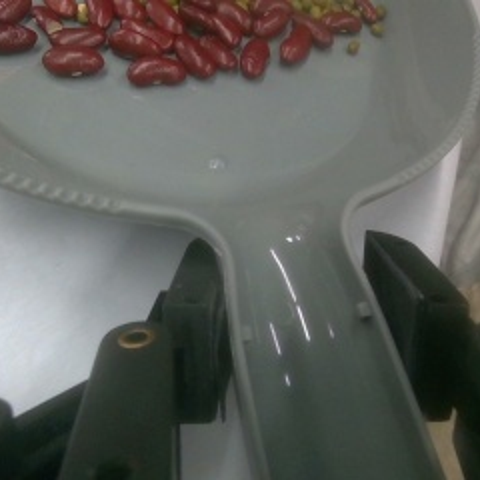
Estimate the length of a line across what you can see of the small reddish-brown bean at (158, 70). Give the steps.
True size ~ 1.7 cm
Edges: (126, 73), (184, 69)
Apparent size = sqrt((184 - 126)**2 + (73 - 69)**2) = 58 px
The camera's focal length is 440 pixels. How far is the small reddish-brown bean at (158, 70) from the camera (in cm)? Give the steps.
Distance from the camera = focal length * true size / apparent size = 440 * 1.7 / 58 = 12.9 cm
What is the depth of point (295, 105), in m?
0.145
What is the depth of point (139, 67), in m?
0.122
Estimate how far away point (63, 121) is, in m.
0.110
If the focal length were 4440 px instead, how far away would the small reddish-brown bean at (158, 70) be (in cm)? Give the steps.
Distance from the camera = focal length * true size / apparent size = 4440 * 1.7 / 58 = 130.1 cm
